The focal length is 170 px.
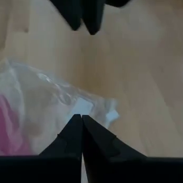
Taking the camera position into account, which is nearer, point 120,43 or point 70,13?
point 70,13

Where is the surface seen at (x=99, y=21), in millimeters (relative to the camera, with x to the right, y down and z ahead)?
(6, -61, 151)

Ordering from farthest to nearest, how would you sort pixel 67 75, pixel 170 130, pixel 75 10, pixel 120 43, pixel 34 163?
1. pixel 120 43
2. pixel 67 75
3. pixel 170 130
4. pixel 75 10
5. pixel 34 163

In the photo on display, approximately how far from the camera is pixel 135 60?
26.0 cm

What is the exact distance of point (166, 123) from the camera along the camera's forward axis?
0.678ft

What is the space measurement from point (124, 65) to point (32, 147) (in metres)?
0.17

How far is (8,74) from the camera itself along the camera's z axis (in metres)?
0.24

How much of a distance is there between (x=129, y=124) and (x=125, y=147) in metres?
0.14

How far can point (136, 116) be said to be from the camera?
0.690 ft

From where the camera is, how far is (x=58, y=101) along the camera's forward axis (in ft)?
0.71

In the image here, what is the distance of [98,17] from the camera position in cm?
15.0

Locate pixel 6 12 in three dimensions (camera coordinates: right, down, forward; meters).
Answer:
(-0.178, -0.166, 0.334)

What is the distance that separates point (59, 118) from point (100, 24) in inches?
4.50

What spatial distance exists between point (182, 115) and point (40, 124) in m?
0.17

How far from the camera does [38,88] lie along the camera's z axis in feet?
0.74

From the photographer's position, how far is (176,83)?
0.24 meters

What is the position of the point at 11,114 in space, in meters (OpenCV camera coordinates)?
(-0.101, 0.029, 0.203)

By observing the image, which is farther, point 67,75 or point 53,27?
point 53,27

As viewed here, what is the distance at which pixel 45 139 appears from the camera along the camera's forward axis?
189mm

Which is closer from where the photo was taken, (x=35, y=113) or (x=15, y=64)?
(x=35, y=113)

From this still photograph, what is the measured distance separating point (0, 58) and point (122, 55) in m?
0.19

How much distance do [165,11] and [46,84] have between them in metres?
0.25

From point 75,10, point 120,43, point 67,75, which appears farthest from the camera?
point 120,43
